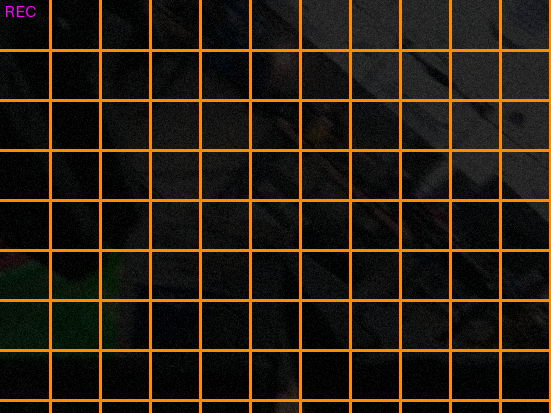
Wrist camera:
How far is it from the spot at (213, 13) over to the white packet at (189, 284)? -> 12.3 ft
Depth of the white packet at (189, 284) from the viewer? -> 0.3 ft
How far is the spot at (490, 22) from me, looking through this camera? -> 12.0 ft
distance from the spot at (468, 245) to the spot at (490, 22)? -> 6.7 ft
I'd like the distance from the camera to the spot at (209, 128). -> 14.7 ft
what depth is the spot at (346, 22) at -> 14.2 ft
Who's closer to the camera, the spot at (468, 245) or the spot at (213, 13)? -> the spot at (468, 245)
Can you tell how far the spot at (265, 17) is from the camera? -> 15.0 ft
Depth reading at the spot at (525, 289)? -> 9.2 ft
